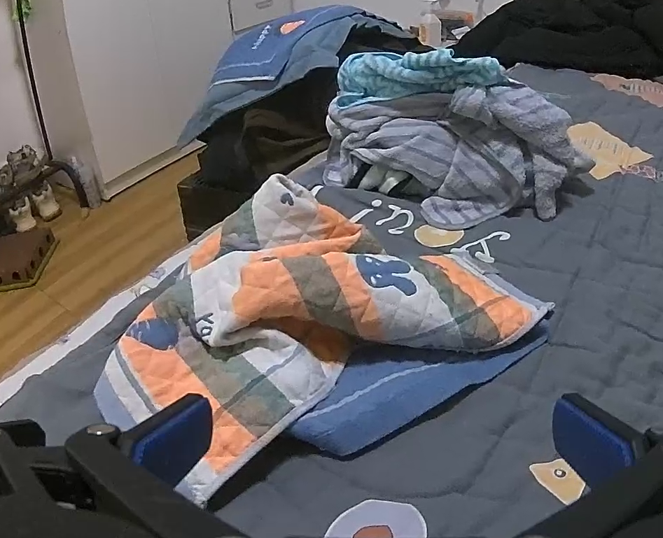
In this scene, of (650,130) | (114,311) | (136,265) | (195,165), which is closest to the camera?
(114,311)

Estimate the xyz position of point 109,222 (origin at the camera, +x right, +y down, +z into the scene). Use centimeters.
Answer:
(-77.7, -16.1, 169.9)

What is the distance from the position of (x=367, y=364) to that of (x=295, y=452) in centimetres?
9.6

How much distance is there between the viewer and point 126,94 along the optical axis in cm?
175.7

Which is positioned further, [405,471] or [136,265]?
[136,265]

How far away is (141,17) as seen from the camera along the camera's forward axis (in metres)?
1.68

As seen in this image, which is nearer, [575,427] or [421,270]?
[575,427]

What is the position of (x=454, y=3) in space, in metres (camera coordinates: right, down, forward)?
(0.454, -1.036, 1.799)

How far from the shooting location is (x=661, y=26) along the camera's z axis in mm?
1057

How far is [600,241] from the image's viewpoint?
1.866ft

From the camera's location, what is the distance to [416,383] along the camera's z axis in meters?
0.40

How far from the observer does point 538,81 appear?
1.12 meters

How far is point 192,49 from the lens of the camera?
6.325 feet

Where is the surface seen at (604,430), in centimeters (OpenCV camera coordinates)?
(5.7, 3.4, 9.5)

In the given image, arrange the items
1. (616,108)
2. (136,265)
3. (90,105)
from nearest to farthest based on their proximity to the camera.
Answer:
(616,108)
(136,265)
(90,105)

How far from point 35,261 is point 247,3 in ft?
4.56

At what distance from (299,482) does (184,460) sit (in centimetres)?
27.5

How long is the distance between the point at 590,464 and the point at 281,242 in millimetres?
415

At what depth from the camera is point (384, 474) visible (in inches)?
14.04

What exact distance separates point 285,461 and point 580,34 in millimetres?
1328

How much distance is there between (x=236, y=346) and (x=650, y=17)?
1.35m

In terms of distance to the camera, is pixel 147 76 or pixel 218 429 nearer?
pixel 218 429

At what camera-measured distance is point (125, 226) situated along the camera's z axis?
5.460 feet
